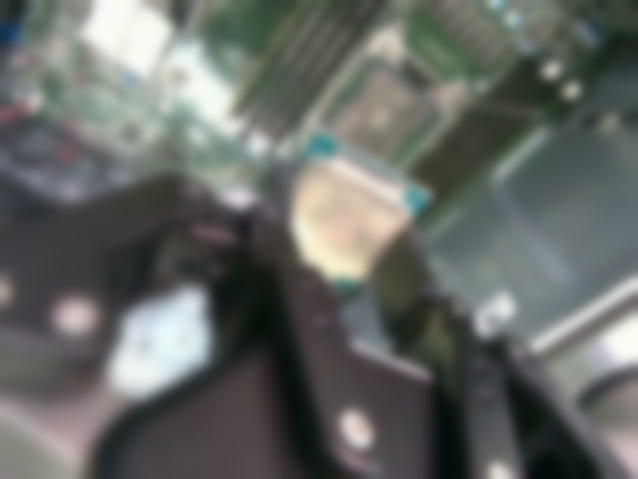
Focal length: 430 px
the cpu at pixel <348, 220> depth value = 14.7 centimeters
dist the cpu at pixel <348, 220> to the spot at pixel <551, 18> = 21.2 centimeters
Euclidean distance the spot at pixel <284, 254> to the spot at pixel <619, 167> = 21.9 centimeters
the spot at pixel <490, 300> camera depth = 25.3 centimeters
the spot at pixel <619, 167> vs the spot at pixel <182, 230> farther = the spot at pixel <619, 167>
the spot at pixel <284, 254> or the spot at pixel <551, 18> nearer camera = the spot at pixel <284, 254>
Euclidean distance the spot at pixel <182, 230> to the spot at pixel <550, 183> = 24.5 centimeters
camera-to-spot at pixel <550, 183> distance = 26.7 centimeters
